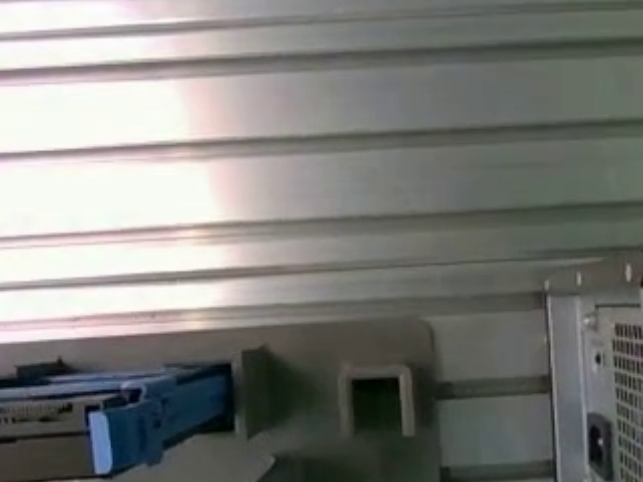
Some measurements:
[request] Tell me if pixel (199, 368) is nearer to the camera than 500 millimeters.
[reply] yep
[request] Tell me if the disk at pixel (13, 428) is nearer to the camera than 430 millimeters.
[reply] yep
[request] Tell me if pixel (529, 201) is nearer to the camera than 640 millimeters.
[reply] yep
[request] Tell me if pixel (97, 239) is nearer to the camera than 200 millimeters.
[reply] nope
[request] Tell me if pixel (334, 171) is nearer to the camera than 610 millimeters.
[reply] yep
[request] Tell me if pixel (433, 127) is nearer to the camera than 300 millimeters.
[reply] nope
